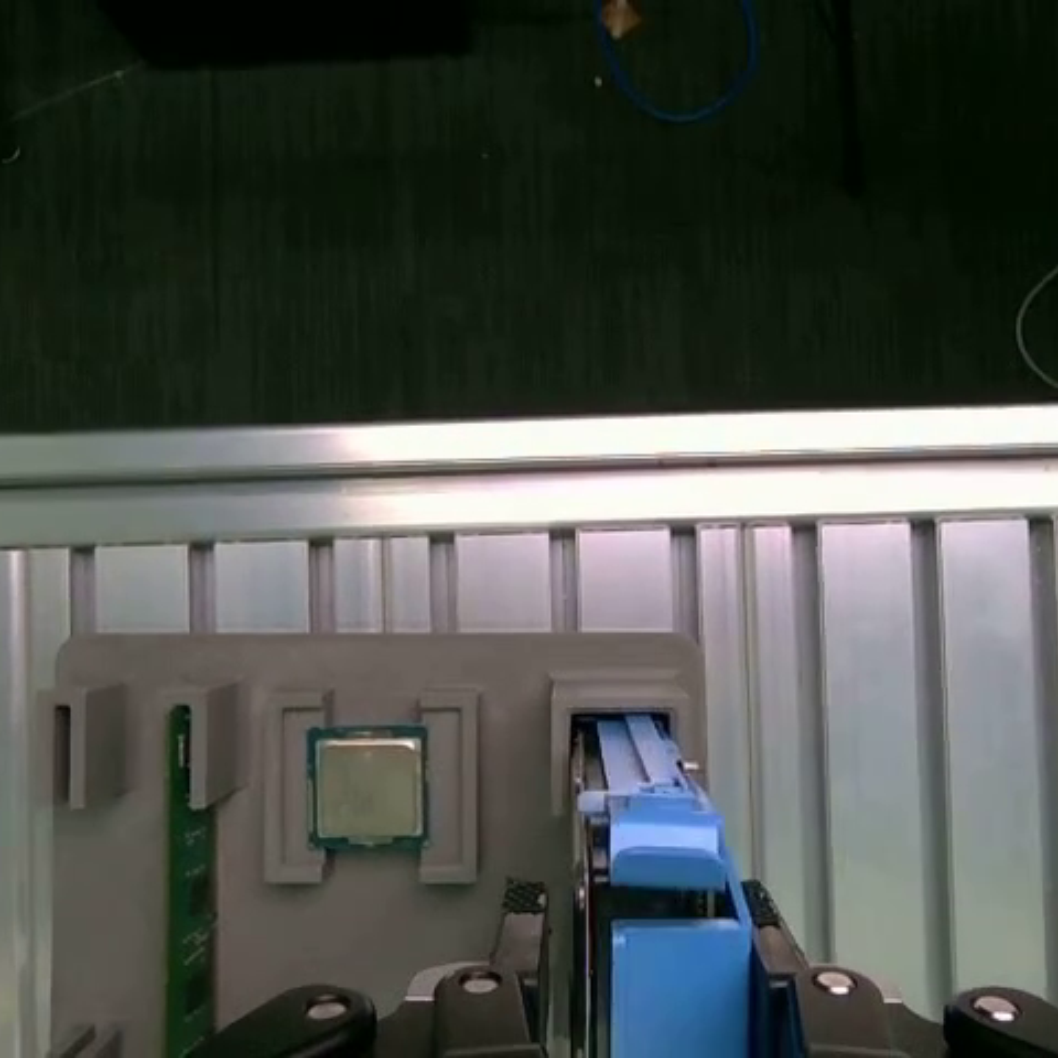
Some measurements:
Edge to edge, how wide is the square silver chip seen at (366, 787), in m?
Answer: 0.035
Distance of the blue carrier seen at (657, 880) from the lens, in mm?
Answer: 134
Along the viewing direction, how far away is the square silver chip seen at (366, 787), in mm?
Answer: 263
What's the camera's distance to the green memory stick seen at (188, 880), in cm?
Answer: 25.9
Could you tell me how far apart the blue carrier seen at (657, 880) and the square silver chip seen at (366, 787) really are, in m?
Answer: 0.153
